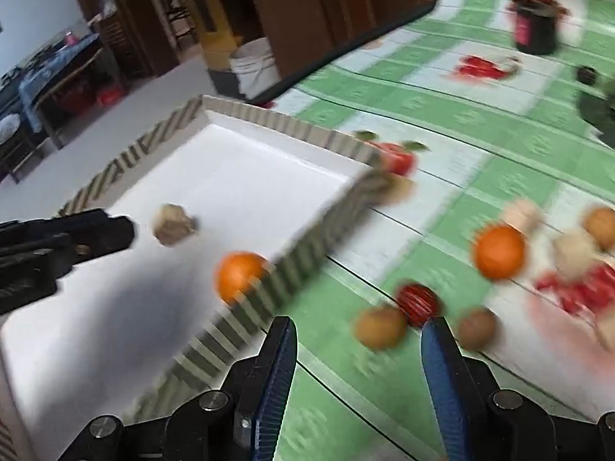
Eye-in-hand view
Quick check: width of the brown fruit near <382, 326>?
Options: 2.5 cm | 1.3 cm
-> 2.5 cm
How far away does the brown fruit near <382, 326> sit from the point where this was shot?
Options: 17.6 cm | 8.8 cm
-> 17.6 cm
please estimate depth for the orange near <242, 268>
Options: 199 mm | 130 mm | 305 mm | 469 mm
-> 199 mm
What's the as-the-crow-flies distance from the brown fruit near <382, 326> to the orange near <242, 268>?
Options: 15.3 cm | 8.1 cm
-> 8.1 cm
